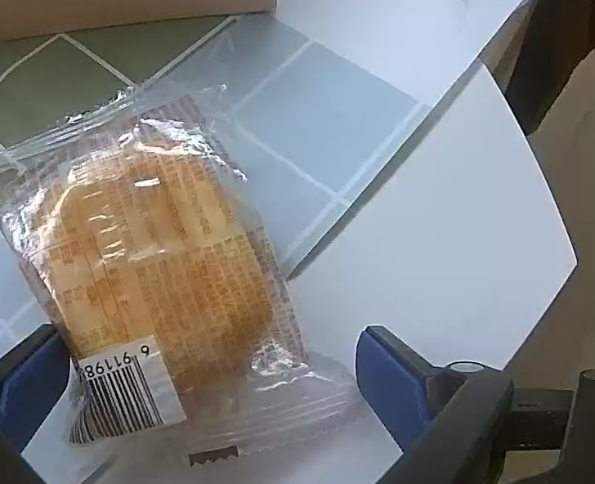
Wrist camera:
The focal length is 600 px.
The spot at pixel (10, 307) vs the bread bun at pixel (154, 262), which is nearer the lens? the bread bun at pixel (154, 262)
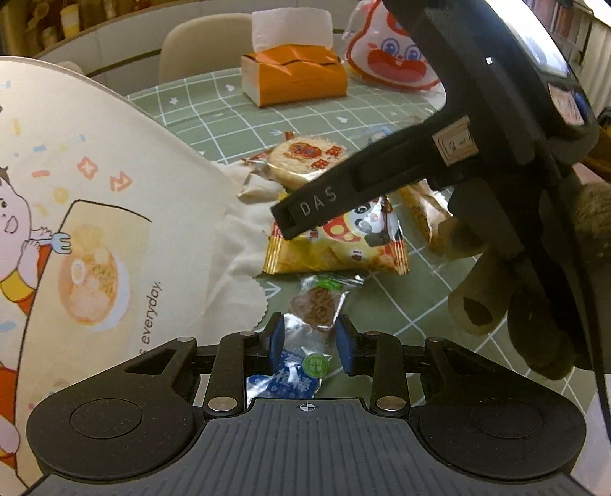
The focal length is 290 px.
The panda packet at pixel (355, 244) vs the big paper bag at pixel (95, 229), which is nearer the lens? the big paper bag
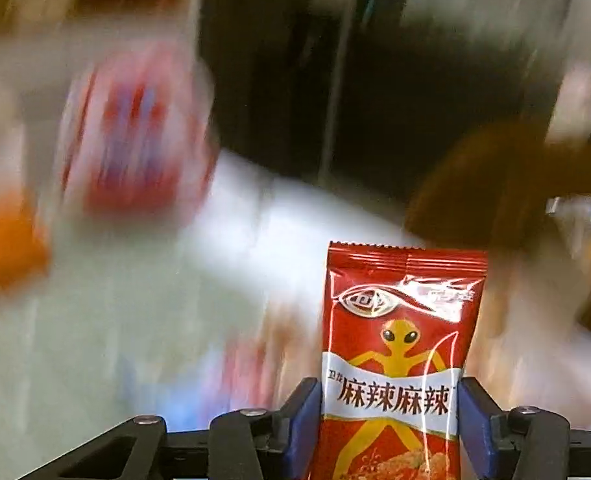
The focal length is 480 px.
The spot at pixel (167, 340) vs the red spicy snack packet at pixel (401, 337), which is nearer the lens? the red spicy snack packet at pixel (401, 337)
